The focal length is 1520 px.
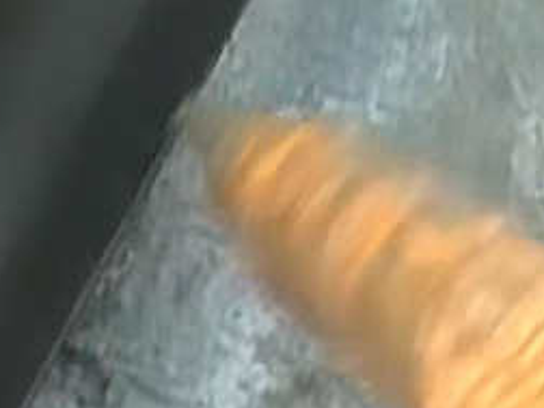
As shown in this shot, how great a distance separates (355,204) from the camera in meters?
0.498

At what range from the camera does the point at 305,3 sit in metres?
1.138

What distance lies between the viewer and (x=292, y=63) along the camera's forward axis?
1.146 metres

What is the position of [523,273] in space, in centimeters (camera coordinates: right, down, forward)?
(7.5, 2.0, 44.8)

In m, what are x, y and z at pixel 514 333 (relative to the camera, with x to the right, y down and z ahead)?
(0.073, 0.039, 0.451)

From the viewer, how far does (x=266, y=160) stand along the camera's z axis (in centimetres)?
54.6

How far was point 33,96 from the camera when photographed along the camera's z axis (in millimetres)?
677

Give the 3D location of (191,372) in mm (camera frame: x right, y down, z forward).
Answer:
(-61, 128, 1160)

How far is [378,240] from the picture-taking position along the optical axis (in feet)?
1.587

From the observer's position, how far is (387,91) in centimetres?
113.0

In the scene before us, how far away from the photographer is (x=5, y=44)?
0.668m

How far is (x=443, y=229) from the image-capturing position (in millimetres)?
475
